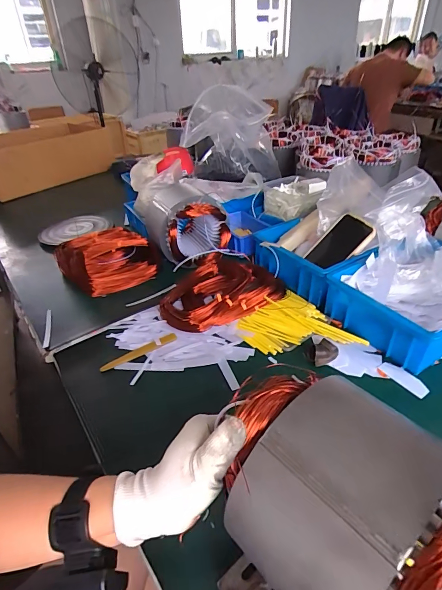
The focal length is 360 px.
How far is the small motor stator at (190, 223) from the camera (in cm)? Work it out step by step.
Edge pixels: (167, 184), (202, 254)
Real size ≈ 17.0 cm
Size in the image = √((202 - 167)² + (254 - 184)²) = 78 px
Distance = focal length × real size / size in the image = 360 × 17.0 / 78 = 78.5 cm
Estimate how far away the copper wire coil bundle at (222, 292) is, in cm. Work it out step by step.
Edge pixels: (162, 319), (263, 268)
Real size ≈ 21.2 cm
Size in the image = √((263 - 162)² + (319 - 268)²) = 113 px
Distance = focal length × real size / size in the image = 360 × 21.2 / 113 = 67.5 cm
